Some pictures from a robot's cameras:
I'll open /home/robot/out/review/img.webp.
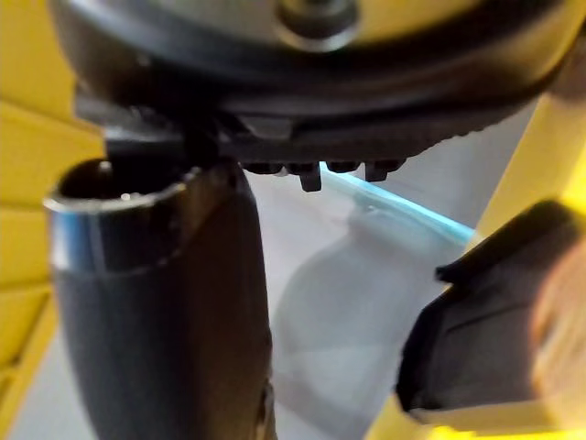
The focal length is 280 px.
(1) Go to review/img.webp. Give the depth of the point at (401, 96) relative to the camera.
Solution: The depth is 44 millimetres.
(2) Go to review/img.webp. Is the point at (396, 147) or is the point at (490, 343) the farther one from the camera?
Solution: Probably the point at (490, 343).
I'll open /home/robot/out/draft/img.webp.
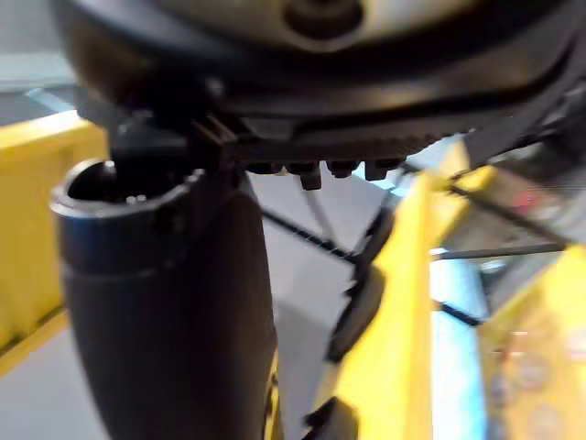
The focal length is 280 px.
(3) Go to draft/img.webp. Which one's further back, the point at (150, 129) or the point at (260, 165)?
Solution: Farther: the point at (260, 165)
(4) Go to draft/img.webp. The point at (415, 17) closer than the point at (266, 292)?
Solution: Yes
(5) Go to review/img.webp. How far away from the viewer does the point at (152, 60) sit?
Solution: Its depth is about 40 millimetres.
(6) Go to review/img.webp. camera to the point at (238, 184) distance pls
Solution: 57 millimetres or so.
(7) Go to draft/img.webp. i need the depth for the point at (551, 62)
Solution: Maybe 49 millimetres.
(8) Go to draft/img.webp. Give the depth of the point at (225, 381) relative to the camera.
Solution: Around 63 millimetres.
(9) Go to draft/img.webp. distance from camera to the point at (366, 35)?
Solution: It's 43 millimetres away.
